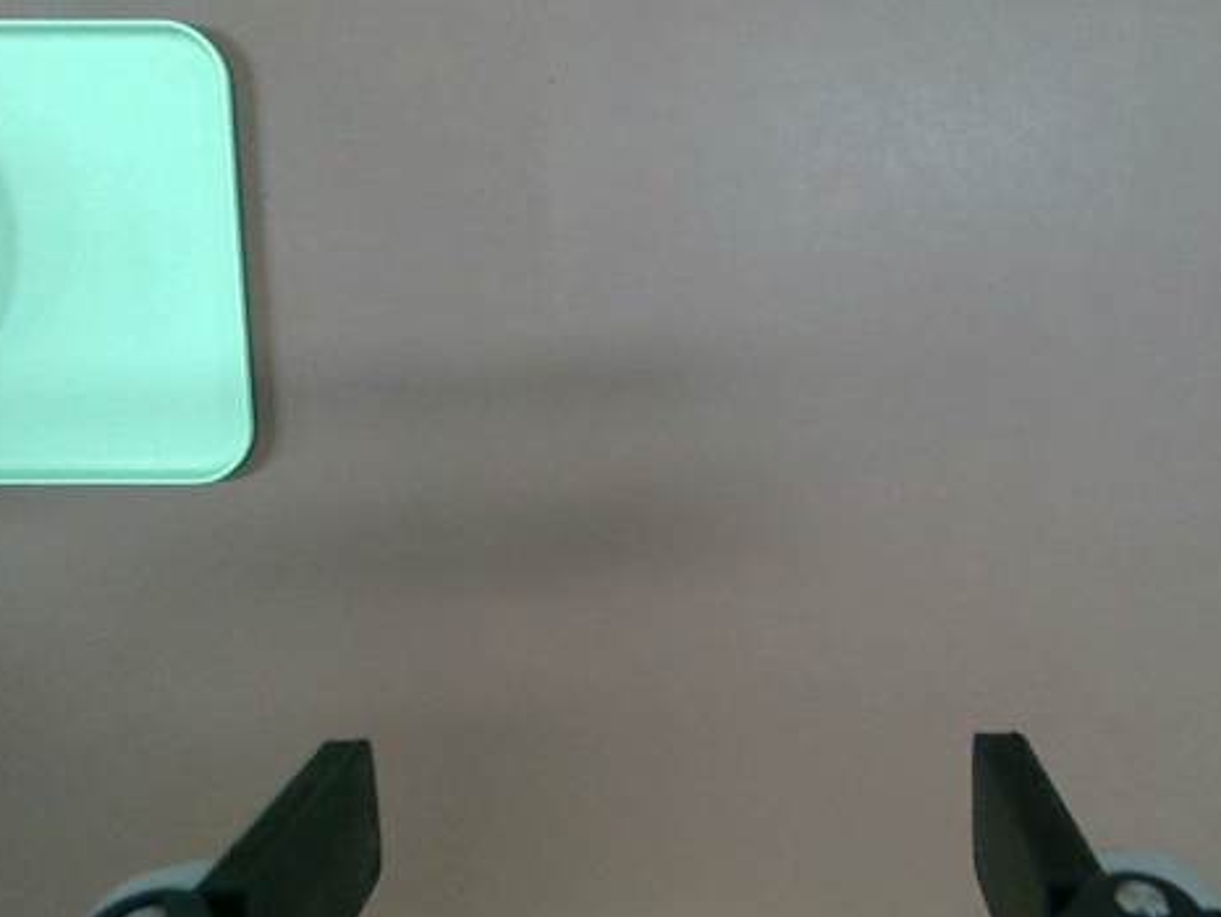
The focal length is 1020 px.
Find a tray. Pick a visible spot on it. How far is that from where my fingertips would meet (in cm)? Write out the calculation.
Where the fingertips would meet: at (676, 750), depth ≈ 16.4 cm
Tray: at (87, 362), depth ≈ 59.4 cm
Ahead = object depth - fingertip depth = 59.4 - 16.4 = 43.0 cm
Right of the fingertips ≈ -37.6 cm
Down from the fingertips ≈ -7.1 cm
Distance = √(ahead² + right² + down²) = √(43.0² + (-37.6)² + (-7.1)²) = 57.6 cm
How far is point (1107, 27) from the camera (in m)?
0.567
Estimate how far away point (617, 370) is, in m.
0.598
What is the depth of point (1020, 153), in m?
0.577
